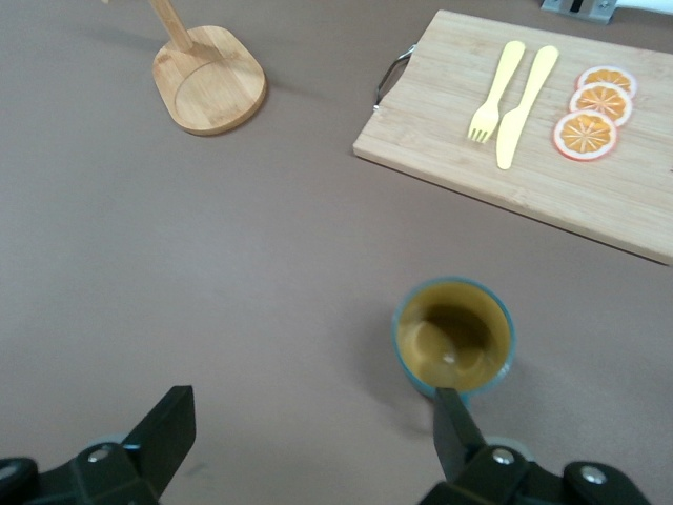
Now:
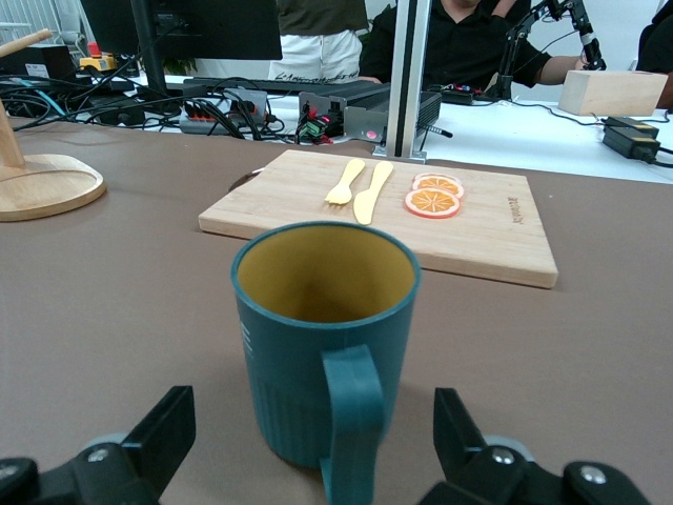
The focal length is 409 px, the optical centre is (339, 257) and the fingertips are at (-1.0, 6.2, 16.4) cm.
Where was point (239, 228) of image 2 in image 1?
[388, 161]
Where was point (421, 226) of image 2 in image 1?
[560, 175]
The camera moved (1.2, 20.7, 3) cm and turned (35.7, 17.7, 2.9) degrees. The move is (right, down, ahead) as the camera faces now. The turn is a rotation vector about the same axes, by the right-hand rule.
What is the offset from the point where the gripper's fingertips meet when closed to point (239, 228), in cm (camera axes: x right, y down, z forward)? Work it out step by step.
Match in image 1: (388, 161)
Lens distortion: small
Corrected for the turn = (388, 161) rotated by (-35.7, -17.7, -2.9) degrees = (257, 430)
Shift in y = 430 - 228 = 202 px
Pixels from centre = 430 - 257 = 173 px
Depth = (focal length * move down - pixels from centre * move ahead) / shift = (409 * 20.7 - 173 * 3) / 202 = (8466.3 - 519) / 202 = 7947.3 / 202 = 39.3 cm
Right of the camera = (x - centre x) * depth / focal length = (239 - 339) * 39.3 / 409 = -9.6 cm
Down from the camera = (y - centre y) * depth / focal length = (228 - 257) * 39.3 / 409 = -2.8 cm
From the fingertips = (right, down, depth) - fingertips = (-9.6, -2.8, 39.3) - (-1.0, 6.2, 16.4) = (-8.6, -9.0, 22.9) cm
Would closing now pinch that exact spot? no
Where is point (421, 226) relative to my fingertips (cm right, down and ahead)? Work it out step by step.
Match in image 1: (560, 175)
Lens distortion: small
Corrected for the turn = (560, 175) rotated by (-35.7, -17.7, -2.9) degrees = (424, 431)
Shift in y = 431 - 226 = 205 px
Pixels from centre = 431 - 257 = 174 px
Depth = (focal length * move down - pixels from centre * move ahead) / shift = (409 * 20.7 - 174 * 3) / 205 = (8466.3 - 522) / 205 = 7944.3 / 205 = 38.8 cm
Right of the camera = (x - centre x) * depth / focal length = (421 - 339) * 38.8 / 409 = 7.8 cm
Down from the camera = (y - centre y) * depth / focal length = (226 - 257) * 38.8 / 409 = -2.9 cm
From the fingertips = (right, down, depth) - fingertips = (7.8, -2.9, 38.8) - (-1.0, 6.2, 16.4) = (8.8, -9.1, 22.4) cm
Would closing now pinch that exact spot? no
